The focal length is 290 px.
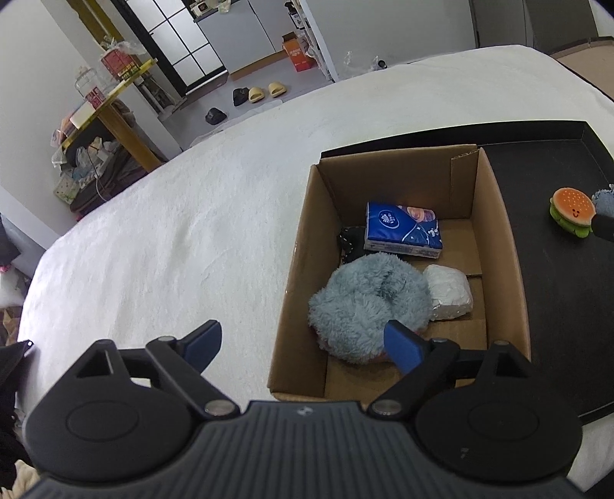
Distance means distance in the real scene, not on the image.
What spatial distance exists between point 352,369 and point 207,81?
306.7cm

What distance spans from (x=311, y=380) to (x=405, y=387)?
136 mm

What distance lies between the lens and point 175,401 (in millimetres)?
58

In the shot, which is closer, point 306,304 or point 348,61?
point 306,304

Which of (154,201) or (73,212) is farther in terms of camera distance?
(73,212)

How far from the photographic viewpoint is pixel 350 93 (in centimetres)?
47.5

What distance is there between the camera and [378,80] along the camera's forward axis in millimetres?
472

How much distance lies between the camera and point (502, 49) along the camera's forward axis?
1.287 feet

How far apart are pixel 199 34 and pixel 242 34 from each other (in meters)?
0.620

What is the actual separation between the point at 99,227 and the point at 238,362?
620mm

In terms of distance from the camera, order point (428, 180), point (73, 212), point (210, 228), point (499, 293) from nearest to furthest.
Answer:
point (499, 293) → point (428, 180) → point (210, 228) → point (73, 212)

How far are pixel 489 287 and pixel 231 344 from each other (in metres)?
0.251

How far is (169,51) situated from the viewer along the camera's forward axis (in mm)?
2061

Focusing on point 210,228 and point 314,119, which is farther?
point 314,119

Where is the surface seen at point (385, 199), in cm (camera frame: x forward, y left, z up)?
(25.0, -7.4, 5.2)

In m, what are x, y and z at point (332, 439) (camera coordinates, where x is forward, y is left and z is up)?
(0.050, -0.006, -0.038)

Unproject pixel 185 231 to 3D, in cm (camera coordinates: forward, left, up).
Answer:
(43.8, 19.3, 3.9)

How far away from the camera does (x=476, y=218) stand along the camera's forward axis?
0.219 meters

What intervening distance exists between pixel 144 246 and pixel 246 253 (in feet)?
0.833

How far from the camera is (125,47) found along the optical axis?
0.612 meters

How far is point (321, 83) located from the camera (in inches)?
57.82

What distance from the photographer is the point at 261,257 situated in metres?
0.338

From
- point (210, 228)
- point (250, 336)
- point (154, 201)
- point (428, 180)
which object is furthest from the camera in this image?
point (154, 201)
